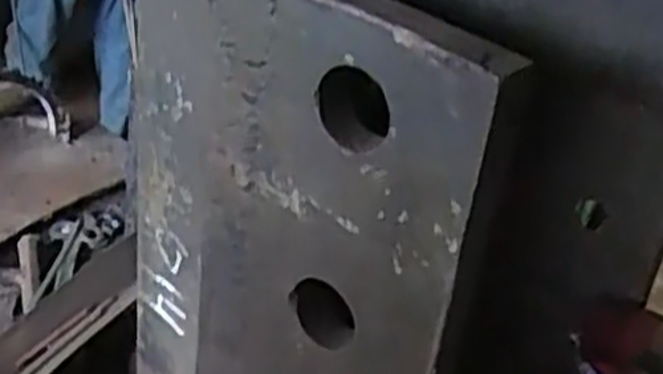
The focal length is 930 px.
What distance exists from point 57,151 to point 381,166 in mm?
750

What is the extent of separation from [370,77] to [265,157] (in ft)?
0.226

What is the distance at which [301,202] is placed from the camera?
0.360 metres

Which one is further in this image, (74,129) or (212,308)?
(74,129)

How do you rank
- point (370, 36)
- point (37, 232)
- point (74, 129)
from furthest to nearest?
point (74, 129)
point (37, 232)
point (370, 36)

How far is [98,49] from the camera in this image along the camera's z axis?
2.224 metres

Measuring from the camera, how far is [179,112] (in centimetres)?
50.9

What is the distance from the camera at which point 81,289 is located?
75.8cm

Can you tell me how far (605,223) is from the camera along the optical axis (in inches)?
23.87

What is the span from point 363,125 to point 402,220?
0.036 m

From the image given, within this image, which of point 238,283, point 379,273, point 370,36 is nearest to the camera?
point 370,36

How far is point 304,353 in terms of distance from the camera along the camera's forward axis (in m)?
0.396

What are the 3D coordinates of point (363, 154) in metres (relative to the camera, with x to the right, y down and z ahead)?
(0.012, -0.012, 0.332)

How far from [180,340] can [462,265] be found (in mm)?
321

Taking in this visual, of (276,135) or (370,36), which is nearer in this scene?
(370,36)

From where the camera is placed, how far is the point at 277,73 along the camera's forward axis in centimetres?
34.2

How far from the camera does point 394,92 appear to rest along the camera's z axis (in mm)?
311

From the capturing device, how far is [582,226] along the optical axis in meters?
0.613

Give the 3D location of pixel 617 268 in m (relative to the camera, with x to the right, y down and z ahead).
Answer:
(0.187, 0.053, 0.617)

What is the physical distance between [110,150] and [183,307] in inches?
19.25

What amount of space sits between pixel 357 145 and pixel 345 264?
0.050 m

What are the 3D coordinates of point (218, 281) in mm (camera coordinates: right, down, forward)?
(-50, 42, 411)

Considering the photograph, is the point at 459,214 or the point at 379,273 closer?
the point at 459,214
